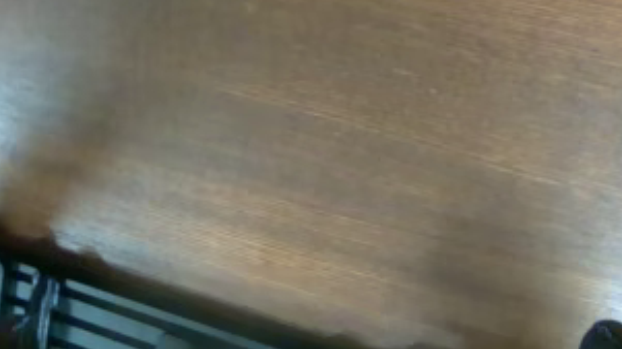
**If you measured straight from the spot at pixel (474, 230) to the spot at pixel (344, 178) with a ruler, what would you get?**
86 mm

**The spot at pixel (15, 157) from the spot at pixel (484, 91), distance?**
339 mm

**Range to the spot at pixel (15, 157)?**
496 mm

